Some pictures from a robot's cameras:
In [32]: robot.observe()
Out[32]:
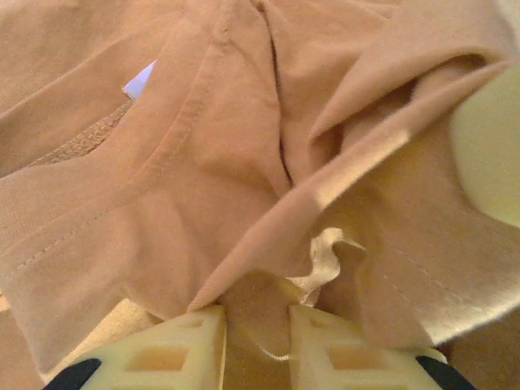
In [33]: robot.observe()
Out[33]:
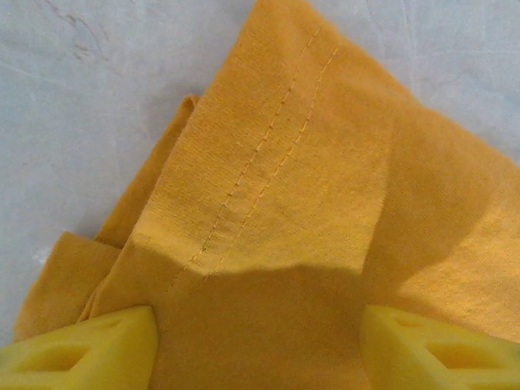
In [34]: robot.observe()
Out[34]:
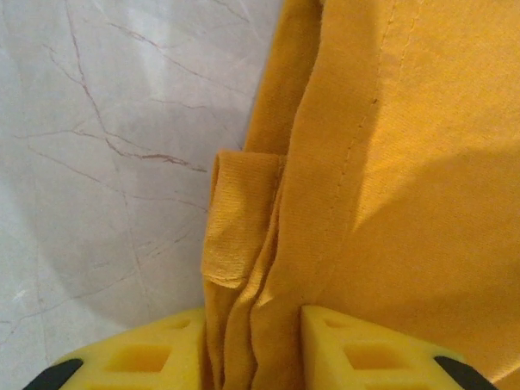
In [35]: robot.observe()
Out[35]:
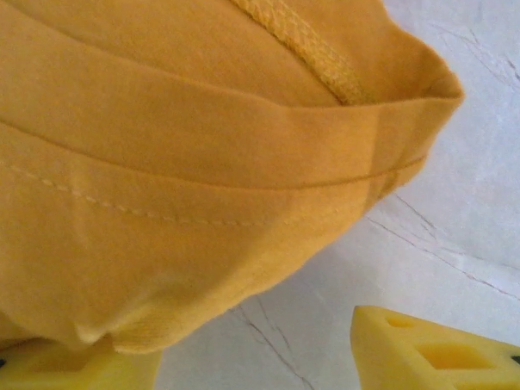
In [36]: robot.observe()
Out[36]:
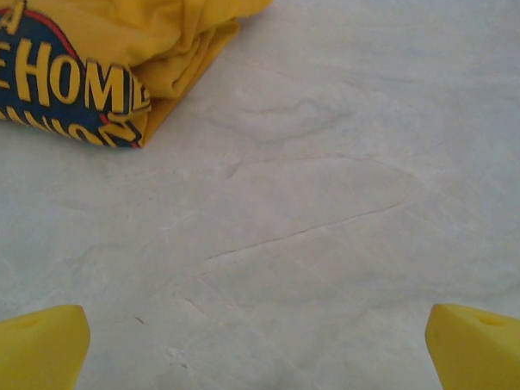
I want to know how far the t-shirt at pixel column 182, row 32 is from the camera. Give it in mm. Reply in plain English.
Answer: The estimated depth of the t-shirt at pixel column 182, row 32 from the camera is 203 millimetres.
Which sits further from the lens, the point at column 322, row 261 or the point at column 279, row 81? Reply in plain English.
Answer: Measured from the camera, the farther of the point at column 279, row 81 and the point at column 322, row 261 is the point at column 279, row 81.
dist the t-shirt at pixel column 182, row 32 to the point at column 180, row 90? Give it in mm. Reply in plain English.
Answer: The Euclidean distance from the t-shirt at pixel column 182, row 32 to the point at column 180, row 90 measures 35 millimetres.
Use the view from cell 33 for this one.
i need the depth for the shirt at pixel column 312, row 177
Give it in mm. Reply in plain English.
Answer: From the lens, the shirt at pixel column 312, row 177 is about 90 millimetres away.
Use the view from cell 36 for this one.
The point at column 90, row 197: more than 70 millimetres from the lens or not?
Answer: yes
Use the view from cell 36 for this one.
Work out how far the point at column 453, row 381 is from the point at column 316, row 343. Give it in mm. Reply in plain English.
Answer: The distance separating the point at column 453, row 381 and the point at column 316, row 343 is roughly 63 millimetres.
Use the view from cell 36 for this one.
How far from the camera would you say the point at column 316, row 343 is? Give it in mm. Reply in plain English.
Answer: The camera's distance to the point at column 316, row 343 comes out to 140 millimetres.
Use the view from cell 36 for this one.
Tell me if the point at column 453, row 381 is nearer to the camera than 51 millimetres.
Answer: no
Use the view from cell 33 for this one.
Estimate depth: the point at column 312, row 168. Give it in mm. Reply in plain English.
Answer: The point at column 312, row 168 is at a depth of 89 millimetres.
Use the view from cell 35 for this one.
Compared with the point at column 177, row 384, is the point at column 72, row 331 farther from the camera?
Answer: no
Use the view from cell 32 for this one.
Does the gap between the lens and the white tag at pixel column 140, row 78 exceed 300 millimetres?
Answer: no
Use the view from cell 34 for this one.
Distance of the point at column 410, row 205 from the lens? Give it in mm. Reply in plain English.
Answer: Along the camera's viewing axis, the point at column 410, row 205 is 86 millimetres out.
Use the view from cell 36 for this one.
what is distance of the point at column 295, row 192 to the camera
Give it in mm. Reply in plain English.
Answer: From where the picture was taken, the point at column 295, row 192 is about 180 millimetres away.
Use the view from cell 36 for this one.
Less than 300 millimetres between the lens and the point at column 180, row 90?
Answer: yes
